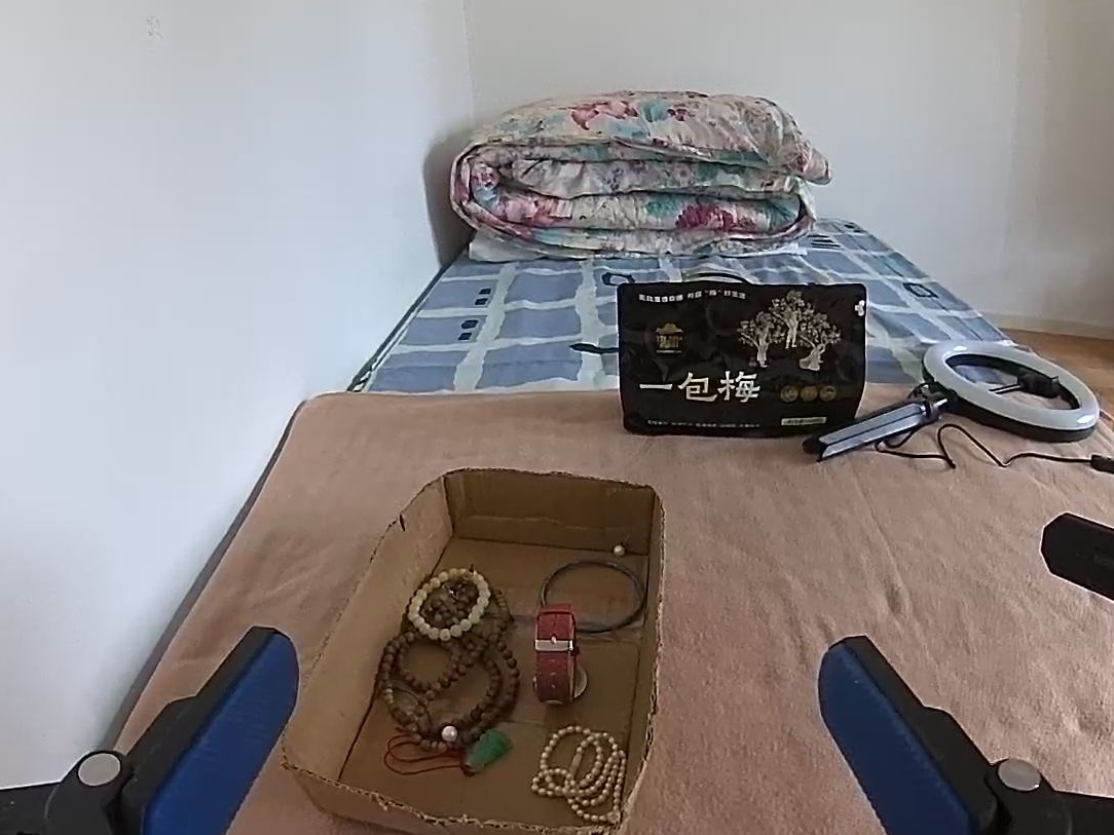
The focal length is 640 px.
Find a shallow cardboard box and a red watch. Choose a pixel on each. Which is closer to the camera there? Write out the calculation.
Shallow cardboard box: at (493, 631), depth ≈ 40.2 cm
Red watch: at (555, 652), depth ≈ 32.6 cm
Depths: 32.6 < 40.2
Answer: red watch
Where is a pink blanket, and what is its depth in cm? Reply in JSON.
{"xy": [755, 631], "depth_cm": 39.7}
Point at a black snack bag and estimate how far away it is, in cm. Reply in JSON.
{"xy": [744, 375], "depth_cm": 56.5}
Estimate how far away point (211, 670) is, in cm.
37.7
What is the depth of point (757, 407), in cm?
57.8
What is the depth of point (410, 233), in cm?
105.2
